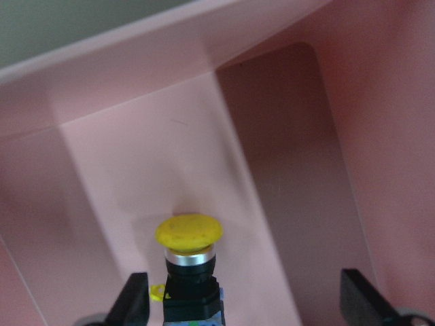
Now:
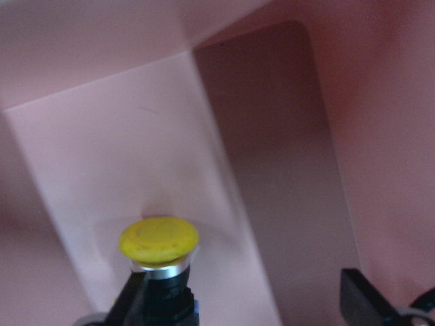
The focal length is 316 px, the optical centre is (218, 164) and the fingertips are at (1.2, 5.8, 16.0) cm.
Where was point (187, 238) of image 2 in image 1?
[214, 230]
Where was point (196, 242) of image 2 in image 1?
[221, 234]
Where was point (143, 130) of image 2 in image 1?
[174, 139]
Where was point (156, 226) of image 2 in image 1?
[187, 221]
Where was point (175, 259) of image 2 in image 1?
[203, 248]
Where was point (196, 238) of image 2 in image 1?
[221, 230]
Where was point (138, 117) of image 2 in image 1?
[171, 128]
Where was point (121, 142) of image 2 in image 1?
[155, 150]
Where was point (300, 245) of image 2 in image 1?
[314, 244]
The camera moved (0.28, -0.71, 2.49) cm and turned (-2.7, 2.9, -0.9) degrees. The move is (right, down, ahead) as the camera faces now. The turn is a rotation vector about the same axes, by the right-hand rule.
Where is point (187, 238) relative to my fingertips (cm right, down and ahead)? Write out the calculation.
In image 1: (214, 230)
Lens distortion: small
Corrected for the turn = (214, 230) rotated by (2.7, -2.9, 0.9) degrees = (197, 215)
Disparity in y = 215 - 238 = -23 px
Pixels from centre = 215 - 164 = 51 px
Depth = (focal length * move down - pixels from centre * move ahead) / disparity = (316 * (-0.71) - 51 * 2.49) / (-23) = (-224.36 - 126.99) / (-23) = -351.35 / (-23) = 15.3 cm
Right of the camera = (x - centre x) * depth / focal length = (187 - 218) * 15.3 / 316 = -1.5 cm
Down from the camera = (y - centre y) * depth / focal length = (238 - 164) * 15.3 / 316 = 3.6 cm
From the fingertips = (right, down, depth) - fingertips = (-1.5, 3.6, 15.3) - (1.2, 5.8, 16.0) = (-2.7, -2.2, -0.7) cm
Between the fingers? no
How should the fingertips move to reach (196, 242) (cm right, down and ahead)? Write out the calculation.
In image 1: (221, 234)
Lens distortion: small
Corrected for the turn = (221, 234) rotated by (2.7, -2.9, 0.9) degrees = (204, 218)
Disparity in y = 218 - 242 = -24 px
Pixels from centre = 218 - 164 = 54 px
Depth = (focal length * move down - pixels from centre * move ahead) / disparity = (316 * (-0.71) - 54 * 2.49) / (-24) = (-224.36 - 134.46) / (-24) = -358.82 / (-24) = 15.0 cm
Right of the camera = (x - centre x) * depth / focal length = (196 - 218) * 15.0 / 316 = -1.0 cm
Down from the camera = (y - centre y) * depth / focal length = (242 - 164) * 15.0 / 316 = 3.7 cm
From the fingertips = (right, down, depth) - fingertips = (-1.0, 3.7, 15.0) - (1.2, 5.8, 16.0) = (-2.2, -2.1, -1.0) cm
Between the fingers? no
